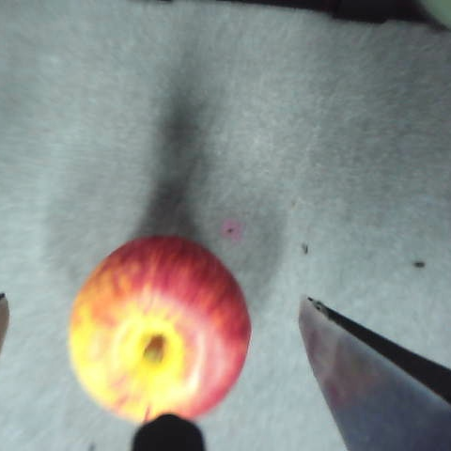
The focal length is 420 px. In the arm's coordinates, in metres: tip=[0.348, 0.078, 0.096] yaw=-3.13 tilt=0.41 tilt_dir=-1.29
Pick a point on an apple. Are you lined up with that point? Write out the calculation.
Apple: at (158, 329)
Going straight down, the gripper lands at: (168, 297)
Error right in the image ≈ -0.003 m
Error up in the image ≈ -0.012 m
Image right, in the arm's axes = (cos(yaw), sin(yaw)) = (cos(-3.13), sin(-3.13)) = (-1.000, -0.012)
Image up, in the arm's axes = (-sin(yaw), cos(yaw)) = (0.012, -1.000)
Move = error right × image right + error up × image up = -0.003 × (-1.000, -0.012) + (-0.012) × (0.012, -1.000) = (0.003, 0.012) m
Goal = tip + move = (0.348, 0.078) + (0.003, 0.012) = (0.351, 0.090) m
Length of the move = √(0.003² + 0.012²) = 0.012 m
Lined up (within 0.02 m)? 0.012 < 0.02, so yes
